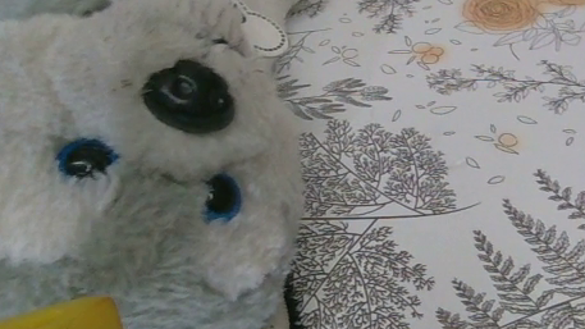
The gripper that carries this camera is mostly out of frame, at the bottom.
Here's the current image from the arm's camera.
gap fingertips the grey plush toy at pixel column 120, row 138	7.0 cm.
